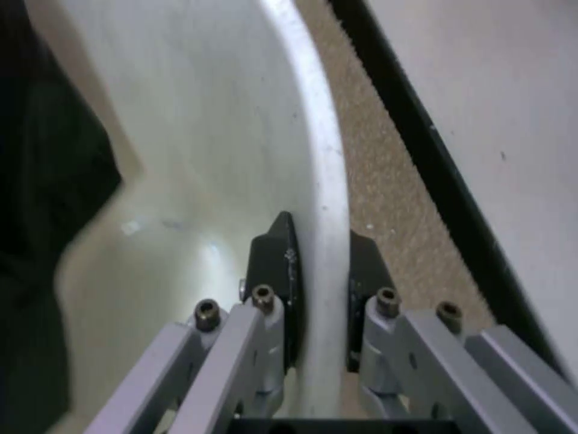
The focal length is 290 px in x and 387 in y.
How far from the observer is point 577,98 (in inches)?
10.27

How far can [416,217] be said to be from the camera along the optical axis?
433 mm

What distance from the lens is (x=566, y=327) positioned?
33.5cm

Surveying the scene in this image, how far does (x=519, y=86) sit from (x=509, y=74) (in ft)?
0.047

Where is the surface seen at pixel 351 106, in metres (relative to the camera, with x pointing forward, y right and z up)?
(0.456, 0.098, 0.129)

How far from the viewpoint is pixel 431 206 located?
439mm

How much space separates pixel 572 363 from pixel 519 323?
0.055m

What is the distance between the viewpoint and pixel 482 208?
378 mm

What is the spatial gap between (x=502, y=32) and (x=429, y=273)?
237 mm

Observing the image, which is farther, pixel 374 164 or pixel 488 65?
pixel 374 164

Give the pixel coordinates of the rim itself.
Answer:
(329,241)

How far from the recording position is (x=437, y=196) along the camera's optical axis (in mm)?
429

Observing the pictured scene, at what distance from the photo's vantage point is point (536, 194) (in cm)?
31.6

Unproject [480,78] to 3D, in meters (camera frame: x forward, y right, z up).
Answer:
(0.329, 0.218, 0.118)

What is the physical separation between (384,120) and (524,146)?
0.189 meters

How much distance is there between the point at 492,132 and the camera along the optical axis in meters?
0.337

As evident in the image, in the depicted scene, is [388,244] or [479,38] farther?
[388,244]
